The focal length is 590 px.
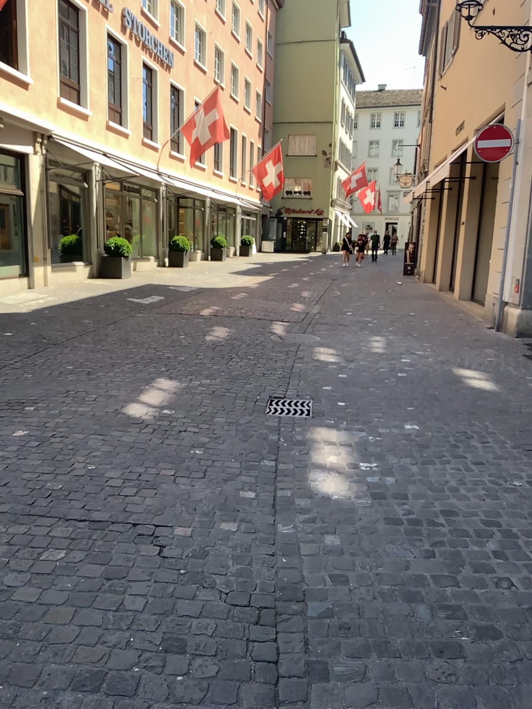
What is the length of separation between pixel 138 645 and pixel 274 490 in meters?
1.41

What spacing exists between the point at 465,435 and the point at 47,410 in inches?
122

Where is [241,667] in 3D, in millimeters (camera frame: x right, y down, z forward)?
(-84, 1013, 1901)

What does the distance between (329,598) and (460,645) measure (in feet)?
1.64

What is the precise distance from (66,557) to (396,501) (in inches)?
66.0

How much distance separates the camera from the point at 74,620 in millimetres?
2090

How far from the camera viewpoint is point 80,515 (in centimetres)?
287

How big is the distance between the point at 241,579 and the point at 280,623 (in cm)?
31

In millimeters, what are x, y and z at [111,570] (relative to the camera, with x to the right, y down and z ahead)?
(-636, 889, 2408)

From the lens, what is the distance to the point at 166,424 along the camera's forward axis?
4.35m

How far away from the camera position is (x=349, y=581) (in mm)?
2406

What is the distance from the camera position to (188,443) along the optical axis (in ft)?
13.1

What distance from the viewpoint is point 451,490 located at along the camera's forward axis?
10.8 ft

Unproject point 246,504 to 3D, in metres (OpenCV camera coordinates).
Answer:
(-0.11, 0.79, 3.10)

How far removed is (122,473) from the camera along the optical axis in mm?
3414

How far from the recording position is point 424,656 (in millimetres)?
1978

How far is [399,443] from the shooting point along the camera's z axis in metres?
4.09

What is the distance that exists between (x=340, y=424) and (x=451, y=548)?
1921mm
